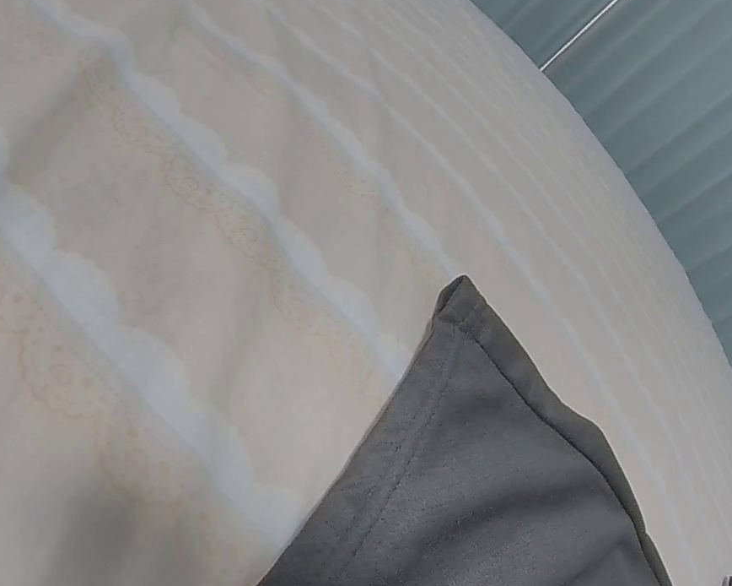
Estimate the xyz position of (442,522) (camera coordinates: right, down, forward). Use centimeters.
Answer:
(2.8, 7.3, 13.2)

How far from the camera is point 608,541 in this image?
0.627ft

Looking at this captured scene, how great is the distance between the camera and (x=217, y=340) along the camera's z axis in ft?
0.396

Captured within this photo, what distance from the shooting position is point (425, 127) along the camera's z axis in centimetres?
30.5

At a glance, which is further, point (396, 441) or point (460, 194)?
point (460, 194)

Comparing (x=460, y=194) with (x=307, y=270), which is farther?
(x=460, y=194)

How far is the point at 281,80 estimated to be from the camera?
0.728 ft

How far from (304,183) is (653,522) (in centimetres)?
31.4

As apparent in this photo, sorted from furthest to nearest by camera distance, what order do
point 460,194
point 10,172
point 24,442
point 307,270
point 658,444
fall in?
point 658,444, point 460,194, point 307,270, point 10,172, point 24,442

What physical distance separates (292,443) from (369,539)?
3.6 centimetres

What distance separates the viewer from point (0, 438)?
0.071m

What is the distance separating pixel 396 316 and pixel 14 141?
0.150 meters

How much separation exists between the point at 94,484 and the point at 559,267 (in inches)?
13.19

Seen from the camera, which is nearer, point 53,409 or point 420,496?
point 53,409

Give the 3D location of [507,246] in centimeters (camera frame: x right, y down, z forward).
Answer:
(9.0, -3.1, 28.6)

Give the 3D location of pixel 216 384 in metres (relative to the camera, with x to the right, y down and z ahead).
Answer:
(-0.041, 0.024, 0.113)

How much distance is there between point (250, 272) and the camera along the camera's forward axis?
14.2 cm

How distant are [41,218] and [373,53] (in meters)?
0.297

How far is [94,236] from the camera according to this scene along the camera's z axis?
11.2 cm

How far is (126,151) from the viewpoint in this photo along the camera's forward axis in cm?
13.6

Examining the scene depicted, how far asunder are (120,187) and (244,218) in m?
0.044

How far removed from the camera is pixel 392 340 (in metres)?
0.170

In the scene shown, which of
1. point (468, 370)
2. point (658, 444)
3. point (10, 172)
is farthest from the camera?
point (658, 444)
